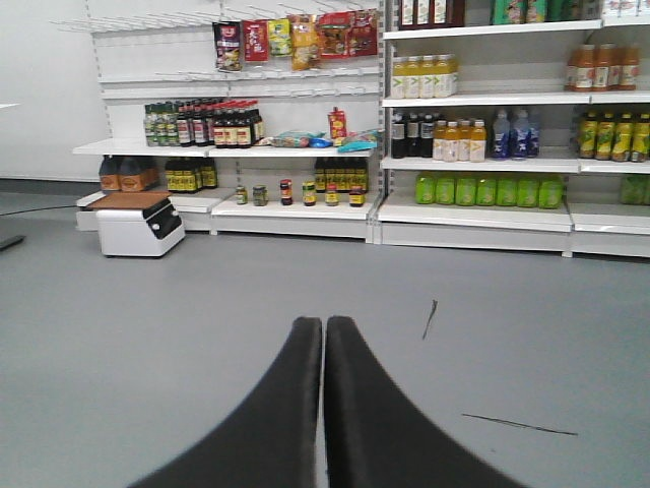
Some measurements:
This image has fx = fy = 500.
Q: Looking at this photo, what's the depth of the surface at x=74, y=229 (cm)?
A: 307.9 cm.
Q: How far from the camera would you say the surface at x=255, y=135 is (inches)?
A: 109.5 in.
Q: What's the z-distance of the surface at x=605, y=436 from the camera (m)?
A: 1.304 m.
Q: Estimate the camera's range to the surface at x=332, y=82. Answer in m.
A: 2.770 m.
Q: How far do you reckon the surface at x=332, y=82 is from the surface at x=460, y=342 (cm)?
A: 163.5 cm.
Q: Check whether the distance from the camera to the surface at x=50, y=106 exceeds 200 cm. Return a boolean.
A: True
